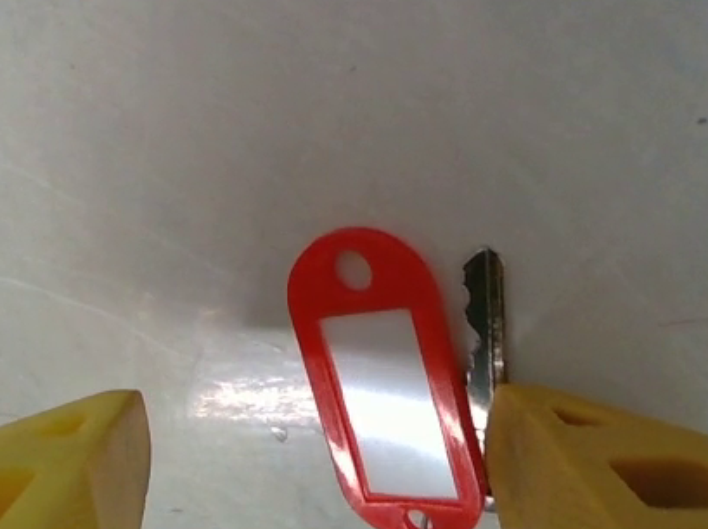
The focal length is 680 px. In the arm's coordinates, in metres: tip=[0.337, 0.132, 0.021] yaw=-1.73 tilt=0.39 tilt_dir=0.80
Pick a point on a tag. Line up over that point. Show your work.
Tag: at (386, 376)
Spot straight below the gripper: (337, 391)
Offset right in the picture: about 0.008 m
Offset up in the picture: about 0.003 m
Picture right, in the arm's axes = (cos(yaw), sin(yaw)) = (cos(-1.73), sin(-1.73)) = (-0.159, -0.987)
Picture up, in the arm's axes = (-sin(yaw), cos(yaw)) = (0.987, -0.159)
Move = offset right * picture right + offset up * picture up = 0.008 * (-0.159, -0.987) + 0.003 * (0.987, -0.159) = (0.002, -0.008) m
Target = tip + move = (0.337, 0.132) + (0.002, -0.008) = (0.339, 0.124) m
Distance to move = sqrt(0.002^2 + (-0.008)^2) = 0.008 m
Lined up already (within 0.02 m)? 0.008 < 0.02, so yes
